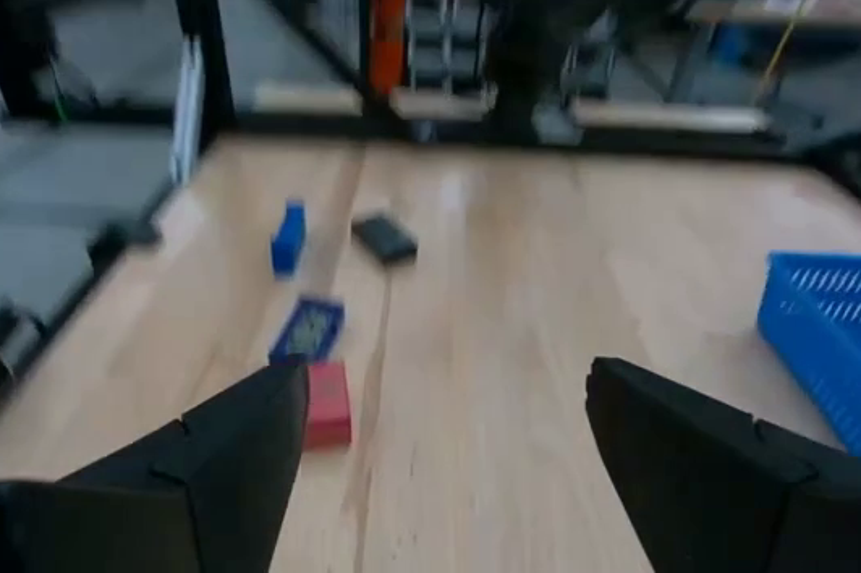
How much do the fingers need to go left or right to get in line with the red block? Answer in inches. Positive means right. -1.9
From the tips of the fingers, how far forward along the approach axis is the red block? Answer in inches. 6.1
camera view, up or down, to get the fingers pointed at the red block down
